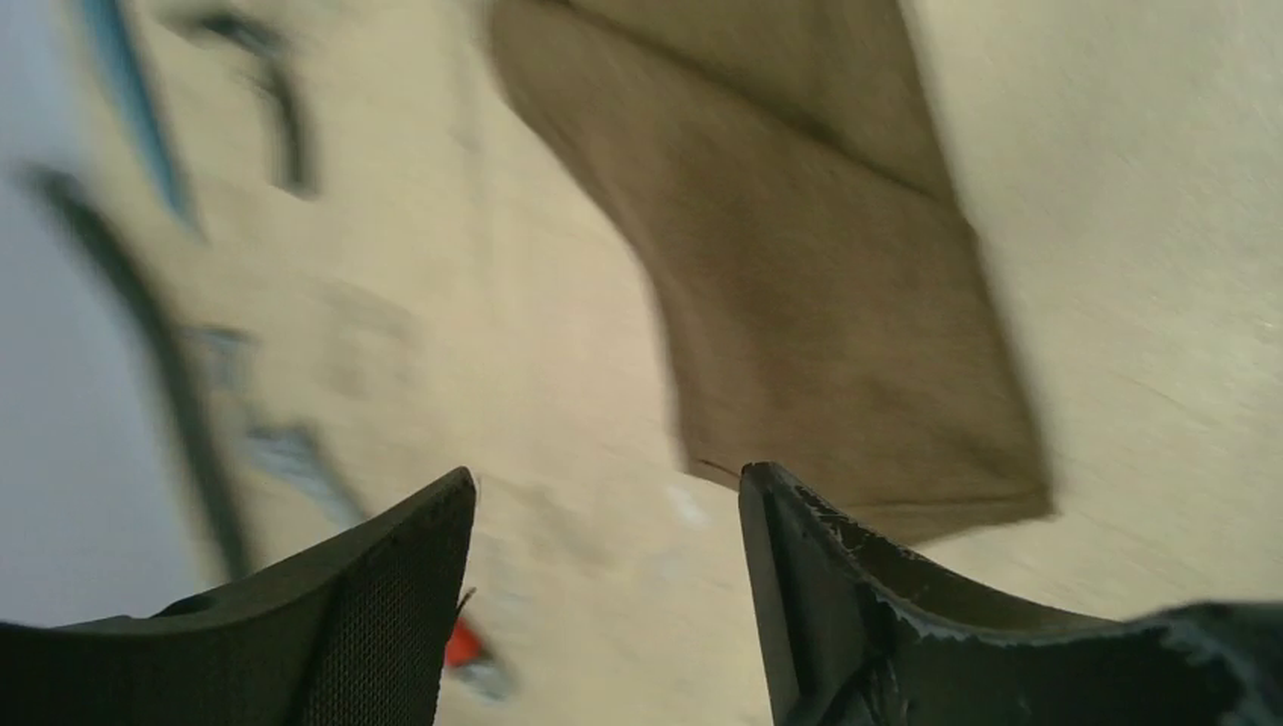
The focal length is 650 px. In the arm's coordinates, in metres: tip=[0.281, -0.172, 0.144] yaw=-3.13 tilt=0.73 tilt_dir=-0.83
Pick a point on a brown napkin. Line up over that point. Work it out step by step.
Brown napkin: at (728, 114)
Going straight down, the gripper lands at: (772, 365)
Gap right in the image ≈ -0.015 m
Gap up in the image ≈ 0.083 m
Image right, in the arm's axes = (cos(yaw), sin(yaw)) = (cos(-3.13), sin(-3.13)) = (-1.000, -0.012)
Image up, in the arm's axes = (-sin(yaw), cos(yaw)) = (0.012, -1.000)
Move = gap right × image right + gap up × image up = -0.015 × (-1.000, -0.012) + 0.083 × (0.012, -1.000) = (0.016, -0.083) m
Target = tip + move = (0.281, -0.172) + (0.016, -0.083) = (0.297, -0.255) m
Distance to move = √(0.016² + (-0.083)²) = 0.085 m
Lined up to begin with (within 0.02 m)? 0.085 ≥ 0.02, so no
